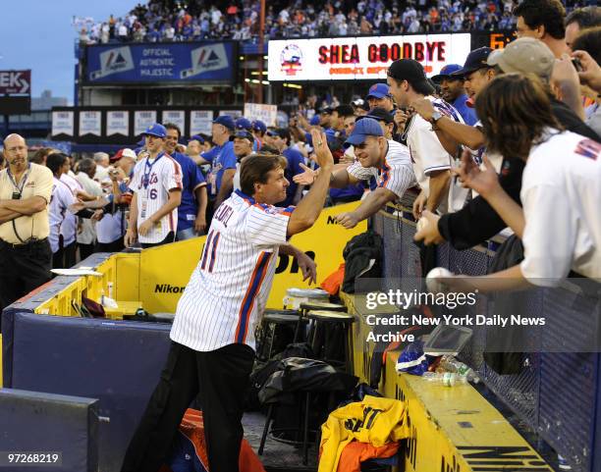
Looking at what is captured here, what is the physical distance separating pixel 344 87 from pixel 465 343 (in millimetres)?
38424

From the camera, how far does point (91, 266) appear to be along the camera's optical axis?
8578 millimetres

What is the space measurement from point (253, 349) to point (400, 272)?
2.18 meters

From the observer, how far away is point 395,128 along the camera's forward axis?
786cm

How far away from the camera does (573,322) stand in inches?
129

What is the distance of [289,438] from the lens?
21.1ft

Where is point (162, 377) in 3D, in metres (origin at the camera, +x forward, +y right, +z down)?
(5.10, -0.75, 0.77)

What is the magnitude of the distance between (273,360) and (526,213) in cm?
436

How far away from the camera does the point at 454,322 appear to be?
518cm

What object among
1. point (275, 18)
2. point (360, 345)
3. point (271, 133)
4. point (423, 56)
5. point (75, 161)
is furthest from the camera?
point (275, 18)

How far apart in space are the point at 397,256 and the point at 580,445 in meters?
3.95

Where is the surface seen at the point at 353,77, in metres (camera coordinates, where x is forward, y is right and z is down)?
(38.53, 2.15, -6.50)

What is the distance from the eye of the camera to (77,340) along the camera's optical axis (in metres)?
5.64

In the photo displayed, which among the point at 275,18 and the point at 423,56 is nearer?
the point at 423,56

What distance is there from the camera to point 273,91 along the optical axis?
45844 millimetres

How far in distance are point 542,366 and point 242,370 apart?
182 cm

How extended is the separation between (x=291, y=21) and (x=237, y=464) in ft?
139

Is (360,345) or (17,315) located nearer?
(17,315)

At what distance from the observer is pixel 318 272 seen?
961 centimetres

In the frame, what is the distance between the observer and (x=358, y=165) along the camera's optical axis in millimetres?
7312

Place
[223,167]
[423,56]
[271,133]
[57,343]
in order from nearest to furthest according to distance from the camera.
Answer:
[57,343] → [223,167] → [271,133] → [423,56]

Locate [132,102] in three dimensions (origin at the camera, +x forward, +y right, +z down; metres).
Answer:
(51.06, -9.12, -7.24)

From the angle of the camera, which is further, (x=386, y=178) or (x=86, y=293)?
(x=86, y=293)
